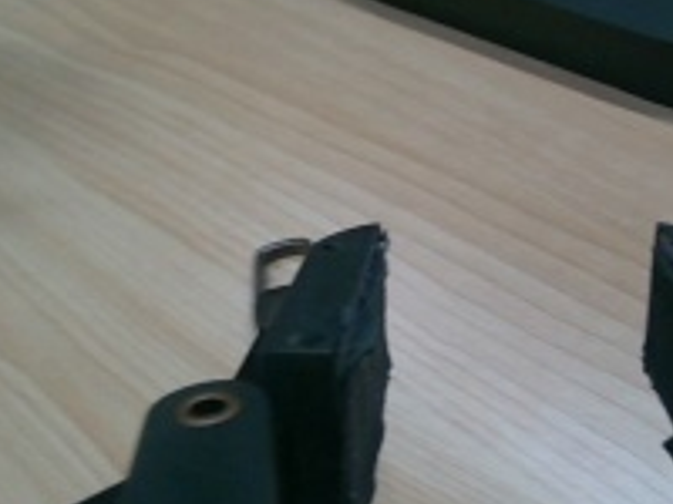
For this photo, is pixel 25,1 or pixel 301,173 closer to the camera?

Pixel 301,173 sits closer.

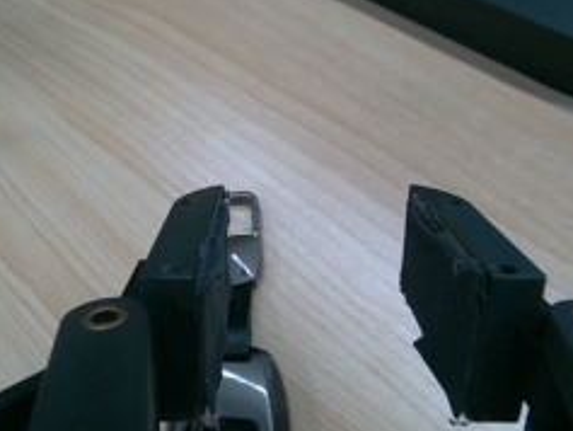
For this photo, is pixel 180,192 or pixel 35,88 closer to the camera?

Pixel 180,192 sits closer.

